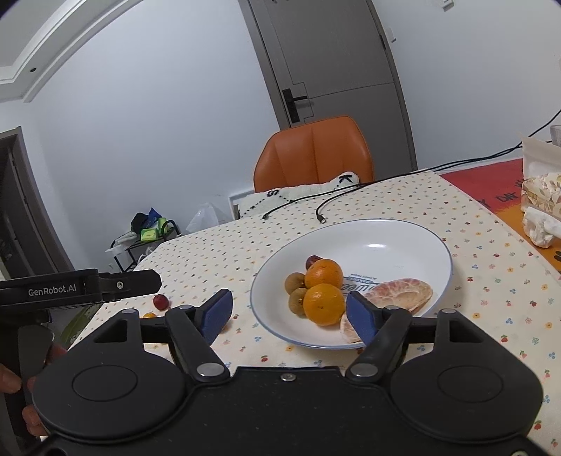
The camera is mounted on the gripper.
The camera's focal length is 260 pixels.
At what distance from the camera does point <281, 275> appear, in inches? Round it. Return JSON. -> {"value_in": 12}
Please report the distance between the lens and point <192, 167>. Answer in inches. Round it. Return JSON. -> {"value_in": 72}
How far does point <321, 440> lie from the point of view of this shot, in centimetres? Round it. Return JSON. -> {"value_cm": 4}
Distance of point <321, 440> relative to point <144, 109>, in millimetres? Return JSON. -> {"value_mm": 2176}
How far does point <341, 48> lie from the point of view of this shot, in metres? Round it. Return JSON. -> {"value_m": 1.43}
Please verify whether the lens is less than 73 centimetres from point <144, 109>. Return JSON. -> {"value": false}
